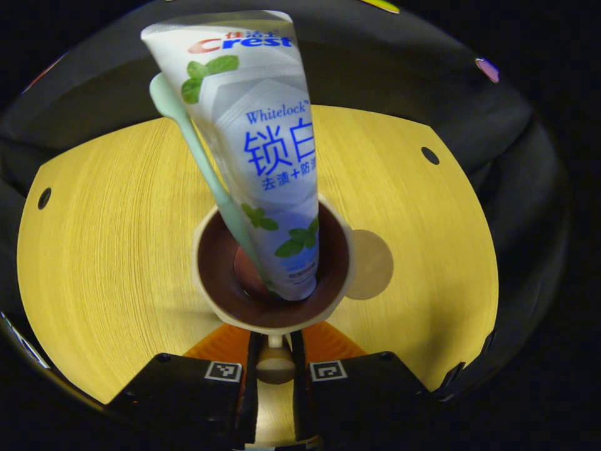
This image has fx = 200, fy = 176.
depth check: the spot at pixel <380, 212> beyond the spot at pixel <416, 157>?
Nope
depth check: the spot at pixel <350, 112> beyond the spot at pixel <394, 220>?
Yep
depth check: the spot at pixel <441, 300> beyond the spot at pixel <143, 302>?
Yep
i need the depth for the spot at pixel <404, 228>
Around 345 mm.
